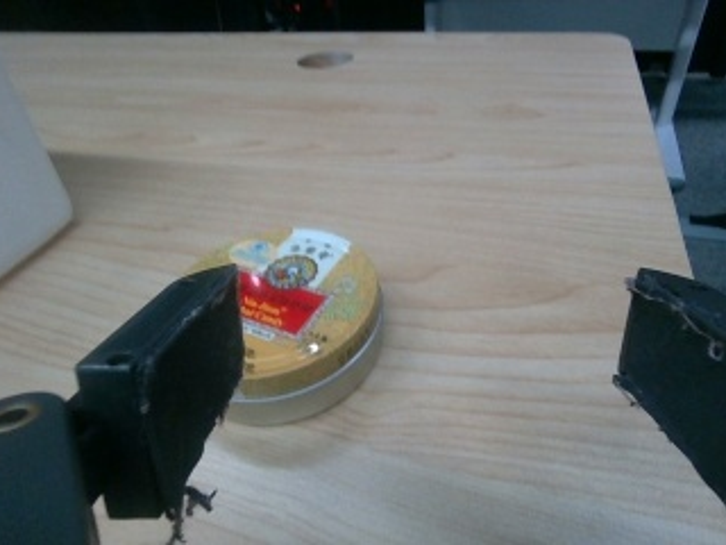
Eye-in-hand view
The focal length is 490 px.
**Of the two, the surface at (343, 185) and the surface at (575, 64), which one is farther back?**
The surface at (575, 64), I'd say.

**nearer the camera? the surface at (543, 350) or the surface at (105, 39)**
The surface at (543, 350) is closest.

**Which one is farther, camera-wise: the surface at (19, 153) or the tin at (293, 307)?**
I think the surface at (19, 153).

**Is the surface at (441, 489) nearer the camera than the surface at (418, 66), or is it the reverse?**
The surface at (441, 489), it seems.

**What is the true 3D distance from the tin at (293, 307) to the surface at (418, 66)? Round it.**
roughly 31 cm

